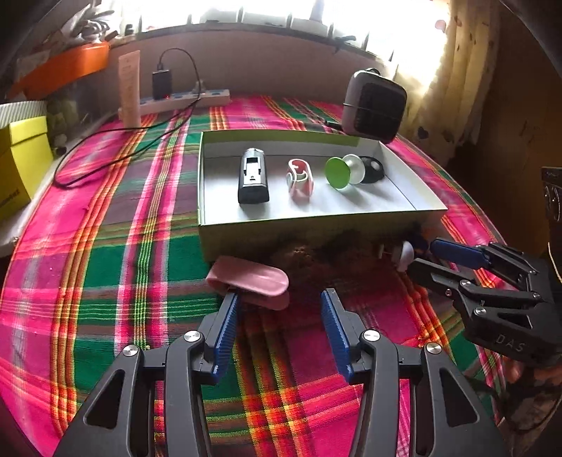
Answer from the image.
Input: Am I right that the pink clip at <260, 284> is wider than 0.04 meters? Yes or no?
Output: no
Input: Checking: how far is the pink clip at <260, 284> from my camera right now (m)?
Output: 0.112 meters
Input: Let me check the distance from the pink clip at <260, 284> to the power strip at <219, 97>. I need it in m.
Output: 0.419 meters
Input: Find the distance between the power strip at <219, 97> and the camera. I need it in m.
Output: 0.364 meters
